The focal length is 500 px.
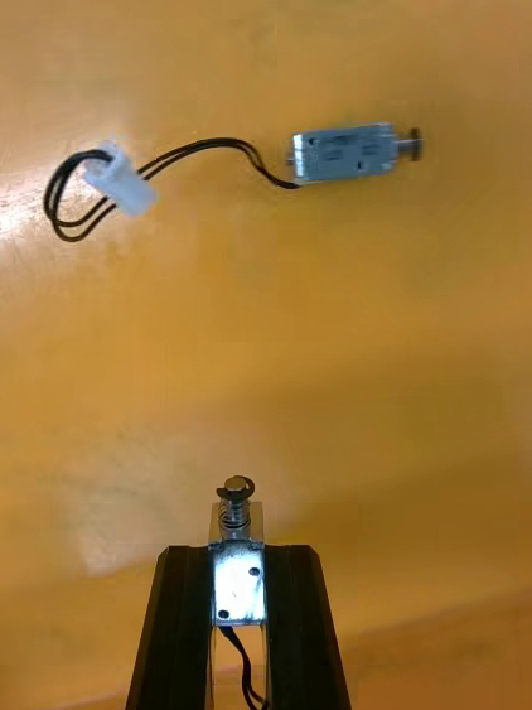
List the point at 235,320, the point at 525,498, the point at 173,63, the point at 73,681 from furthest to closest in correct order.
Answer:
the point at 73,681 → the point at 525,498 → the point at 235,320 → the point at 173,63

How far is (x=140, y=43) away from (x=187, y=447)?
101mm

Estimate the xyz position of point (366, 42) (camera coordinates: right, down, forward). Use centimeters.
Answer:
(2.2, -6.9, 10.6)

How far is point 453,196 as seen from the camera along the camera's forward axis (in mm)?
119

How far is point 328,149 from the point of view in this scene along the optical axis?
0.340 feet

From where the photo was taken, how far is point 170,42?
0.339 feet

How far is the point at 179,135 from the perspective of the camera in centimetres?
11.1

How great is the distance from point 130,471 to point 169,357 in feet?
0.12

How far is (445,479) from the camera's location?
149mm

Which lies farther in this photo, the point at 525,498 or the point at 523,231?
the point at 525,498

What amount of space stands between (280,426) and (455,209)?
7.2 centimetres

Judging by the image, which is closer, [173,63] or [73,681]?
[173,63]

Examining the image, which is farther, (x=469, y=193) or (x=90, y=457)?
(x=90, y=457)

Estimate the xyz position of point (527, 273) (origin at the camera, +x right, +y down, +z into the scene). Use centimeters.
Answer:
(6.6, -2.1, 12.7)

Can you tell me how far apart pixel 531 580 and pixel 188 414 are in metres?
0.12

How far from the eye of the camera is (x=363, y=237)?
0.12 metres

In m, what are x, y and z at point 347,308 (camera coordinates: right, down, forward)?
(0.021, -0.012, 0.128)

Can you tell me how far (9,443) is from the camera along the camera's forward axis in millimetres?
137

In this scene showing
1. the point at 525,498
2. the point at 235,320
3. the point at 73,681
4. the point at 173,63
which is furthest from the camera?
the point at 73,681

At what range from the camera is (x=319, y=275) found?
4.90 inches

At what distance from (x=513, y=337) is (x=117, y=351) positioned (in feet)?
0.34

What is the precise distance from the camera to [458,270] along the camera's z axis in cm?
12.6

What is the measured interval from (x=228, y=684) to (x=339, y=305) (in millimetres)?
135
